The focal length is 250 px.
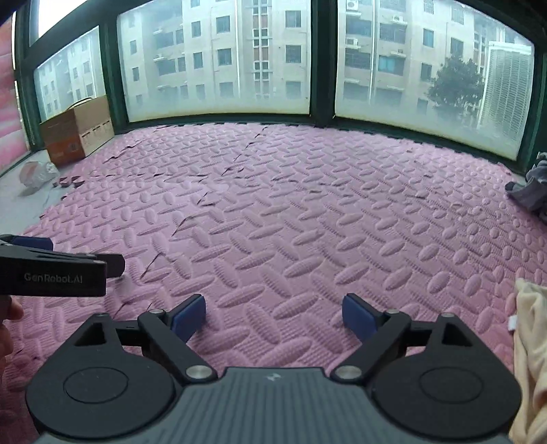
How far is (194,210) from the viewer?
259 mm

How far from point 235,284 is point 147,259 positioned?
8.6cm

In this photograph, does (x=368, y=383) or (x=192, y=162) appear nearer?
(x=368, y=383)

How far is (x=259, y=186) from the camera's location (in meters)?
0.298

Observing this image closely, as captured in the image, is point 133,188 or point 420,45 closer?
point 133,188

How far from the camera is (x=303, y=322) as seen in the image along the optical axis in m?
0.154

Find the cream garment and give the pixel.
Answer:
[530,359]

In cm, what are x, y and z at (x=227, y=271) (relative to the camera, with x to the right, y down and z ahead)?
(-3.5, 2.6, 19.1)

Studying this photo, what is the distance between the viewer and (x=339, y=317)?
0.156 meters

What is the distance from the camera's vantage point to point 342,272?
0.188 meters

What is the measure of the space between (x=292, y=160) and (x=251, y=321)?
0.265 metres

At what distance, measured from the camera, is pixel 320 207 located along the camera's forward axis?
0.260 meters

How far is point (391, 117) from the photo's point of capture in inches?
20.09

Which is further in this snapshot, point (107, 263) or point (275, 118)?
point (275, 118)

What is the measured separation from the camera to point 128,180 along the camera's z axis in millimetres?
336

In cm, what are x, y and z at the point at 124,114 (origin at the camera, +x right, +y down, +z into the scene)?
(-46.3, -37.9, 62.7)

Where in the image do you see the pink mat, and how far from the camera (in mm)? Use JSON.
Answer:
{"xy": [308, 205], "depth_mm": 262}

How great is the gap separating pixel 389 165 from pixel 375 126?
23.9cm

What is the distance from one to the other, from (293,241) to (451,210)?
0.211 meters
